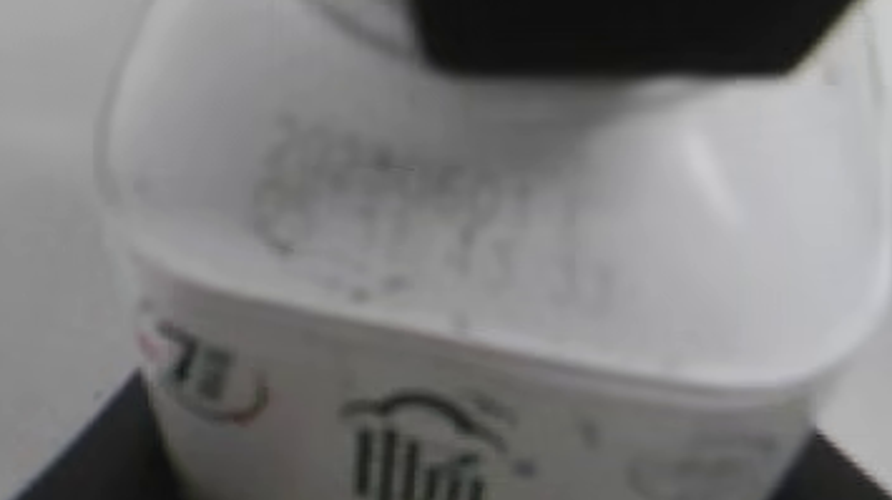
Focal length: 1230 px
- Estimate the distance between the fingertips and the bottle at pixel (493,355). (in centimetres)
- Something like 5.3 centimetres.
